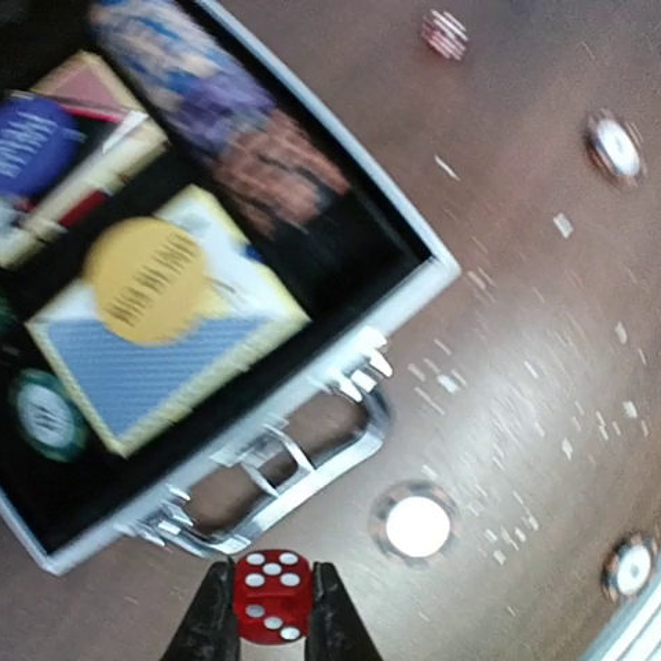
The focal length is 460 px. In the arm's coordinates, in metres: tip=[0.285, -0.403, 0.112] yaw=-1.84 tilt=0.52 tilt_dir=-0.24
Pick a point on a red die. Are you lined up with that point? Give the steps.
Red die: at (273, 579)
Where the gripper would land: (273, 584)
Offset right in the image ≈ 0.001 m
Offset up in the image ≈ 0.005 m
Image right, in the arm's axes = (cos(yaw), sin(yaw)) = (cos(-1.84), sin(-1.84)) = (-0.266, -0.964)
Image up, in the arm's axes = (-sin(yaw), cos(yaw)) = (0.964, -0.266)
Move = offset right * image right + offset up * image up = 0.001 * (-0.266, -0.964) + 0.005 * (0.964, -0.266) = (0.005, -0.002) m
New position = tip + move = (0.285, -0.403) + (0.005, -0.002) = (0.290, -0.405) m
Distance to move = sqrt(0.005^2 + (-0.002)^2) = 0.005 m
Lined up (within 0.02 m)? 0.005 < 0.02, so yes
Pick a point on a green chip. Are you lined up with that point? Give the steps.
Green chip: at (50, 419)
Where the gripper would land: (273, 584)
Offset right in the image ≈ -0.094 m
Offset up in the image ≈ 0.029 m
Image right, in the arm's axes = (cos(yaw), sin(yaw)) = (cos(-1.84), sin(-1.84)) = (-0.266, -0.964)
Image up, in the arm's axes = (-sin(yaw), cos(yaw)) = (0.964, -0.266)
Move = offset right * image right + offset up * image up = -0.094 * (-0.266, -0.964) + 0.029 * (0.964, -0.266) = (0.053, 0.083) m
New position = tip + move = (0.285, -0.403) + (0.053, 0.083) = (0.338, -0.320) m
Distance to move = sqrt(0.053^2 + 0.083^2) = 0.098 m
Lined up (within 0.02 m)? 0.098 >= 0.02, so no
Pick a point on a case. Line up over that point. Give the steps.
Case: at (371, 262)
Where the gripper would land: (273, 584)
Offset right in the image ≈ 0.036 m
Offset up in the image ≈ 0.091 m
Image right, in the arm's axes = (cos(yaw), sin(yaw)) = (cos(-1.84), sin(-1.84)) = (-0.266, -0.964)
Image up, in the arm's axes = (-sin(yaw), cos(yaw)) = (0.964, -0.266)
Move = offset right * image right + offset up * image up = 0.036 * (-0.266, -0.964) + 0.091 * (0.964, -0.266) = (0.078, -0.059) m
New position = tip + move = (0.285, -0.403) + (0.078, -0.059) = (0.363, -0.462) m
Distance to move = sqrt(0.078^2 + (-0.059)^2) = 0.098 m
Already lined up (within 0.02 m)? 0.098 >= 0.02, so no
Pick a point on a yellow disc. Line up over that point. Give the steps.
Yellow disc: at (143, 267)
Where the gripper would land: (273, 584)
Offset right in the image ≈ -0.050 m
Offset up in the image ≈ 0.088 m
Image right, in the arm's axes = (cos(yaw), sin(yaw)) = (cos(-1.84), sin(-1.84)) = (-0.266, -0.964)
Image up, in the arm's axes = (-sin(yaw), cos(yaw)) = (0.964, -0.266)
Move = offset right * image right + offset up * image up = -0.050 * (-0.266, -0.964) + 0.088 * (0.964, -0.266) = (0.098, 0.025) m
New position = tip + move = (0.285, -0.403) + (0.098, 0.025) = (0.383, -0.378) m
Distance to move = sqrt(0.098^2 + 0.025^2) = 0.101 m
Already lined up (within 0.02 m)? 0.101 >= 0.02, so no
